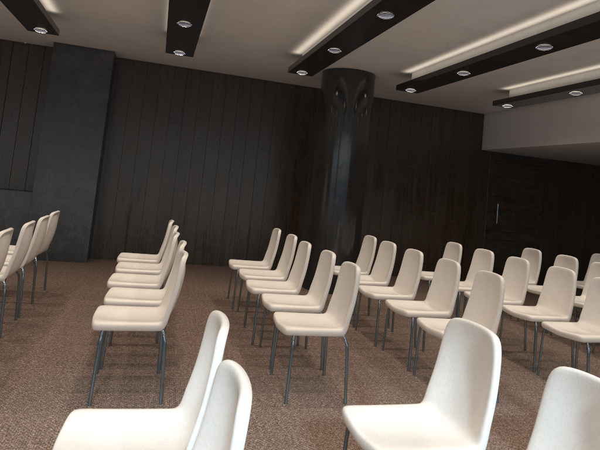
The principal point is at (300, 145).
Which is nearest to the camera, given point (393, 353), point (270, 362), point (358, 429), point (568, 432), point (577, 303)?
point (568, 432)

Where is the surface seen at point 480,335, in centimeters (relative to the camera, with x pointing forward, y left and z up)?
(222, -78, -82)

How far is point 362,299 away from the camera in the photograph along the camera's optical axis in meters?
6.88

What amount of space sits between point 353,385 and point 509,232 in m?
7.11

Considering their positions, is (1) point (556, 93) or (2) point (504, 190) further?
(2) point (504, 190)

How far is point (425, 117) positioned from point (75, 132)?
5962 millimetres

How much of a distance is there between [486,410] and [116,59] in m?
7.49

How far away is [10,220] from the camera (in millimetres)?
7280

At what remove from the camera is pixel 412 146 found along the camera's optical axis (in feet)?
30.9

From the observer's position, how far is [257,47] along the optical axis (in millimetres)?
6649

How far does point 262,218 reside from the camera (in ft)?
28.2

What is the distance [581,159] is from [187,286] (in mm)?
7516

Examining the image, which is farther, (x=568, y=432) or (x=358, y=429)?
(x=358, y=429)

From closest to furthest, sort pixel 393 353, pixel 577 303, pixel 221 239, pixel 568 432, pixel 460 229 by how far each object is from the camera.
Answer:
1. pixel 568 432
2. pixel 393 353
3. pixel 577 303
4. pixel 221 239
5. pixel 460 229

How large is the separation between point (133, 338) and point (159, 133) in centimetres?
436

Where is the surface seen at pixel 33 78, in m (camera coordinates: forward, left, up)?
(7.77, 4.04, 1.02)

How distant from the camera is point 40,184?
7369mm

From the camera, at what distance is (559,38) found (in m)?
4.47

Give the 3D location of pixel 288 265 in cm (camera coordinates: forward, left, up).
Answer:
(529, 12, -124)

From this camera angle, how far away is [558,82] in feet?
21.8

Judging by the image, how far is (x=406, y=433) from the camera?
2127 mm

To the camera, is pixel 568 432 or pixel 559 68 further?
pixel 559 68

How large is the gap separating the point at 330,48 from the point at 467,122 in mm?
5155
